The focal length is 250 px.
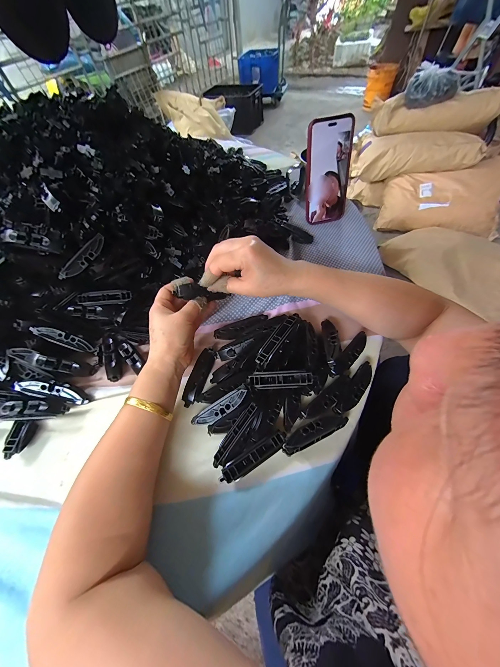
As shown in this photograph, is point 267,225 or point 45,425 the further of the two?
point 267,225

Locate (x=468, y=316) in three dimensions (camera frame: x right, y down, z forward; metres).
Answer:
(0.266, -0.021, 0.300)

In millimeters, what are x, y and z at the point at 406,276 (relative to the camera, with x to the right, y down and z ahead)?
(906, -331, 1428)

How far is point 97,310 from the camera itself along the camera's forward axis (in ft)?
1.158

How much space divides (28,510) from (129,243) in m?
0.339

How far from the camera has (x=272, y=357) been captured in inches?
11.85

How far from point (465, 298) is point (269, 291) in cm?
149.2

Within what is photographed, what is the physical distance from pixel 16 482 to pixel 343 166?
0.648 metres

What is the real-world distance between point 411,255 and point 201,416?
1.550 metres

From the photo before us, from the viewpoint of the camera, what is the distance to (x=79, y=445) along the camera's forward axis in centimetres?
29.6

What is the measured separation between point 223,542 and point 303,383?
17.5 centimetres

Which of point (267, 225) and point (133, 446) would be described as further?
point (267, 225)

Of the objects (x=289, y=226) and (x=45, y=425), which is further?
(x=289, y=226)

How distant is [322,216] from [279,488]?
465mm

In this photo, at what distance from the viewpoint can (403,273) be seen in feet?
4.699

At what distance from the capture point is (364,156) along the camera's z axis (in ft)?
5.465

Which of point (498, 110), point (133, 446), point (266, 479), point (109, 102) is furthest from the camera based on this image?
point (498, 110)

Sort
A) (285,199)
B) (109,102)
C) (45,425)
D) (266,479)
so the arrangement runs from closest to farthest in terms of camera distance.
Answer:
(266,479)
(45,425)
(109,102)
(285,199)

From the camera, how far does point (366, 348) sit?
0.338 meters

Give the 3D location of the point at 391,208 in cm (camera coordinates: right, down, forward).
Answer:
(91.2, -80.6, 159.3)

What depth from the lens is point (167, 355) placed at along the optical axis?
0.275 m

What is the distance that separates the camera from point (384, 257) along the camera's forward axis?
142.1cm

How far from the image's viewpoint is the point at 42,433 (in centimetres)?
30.7
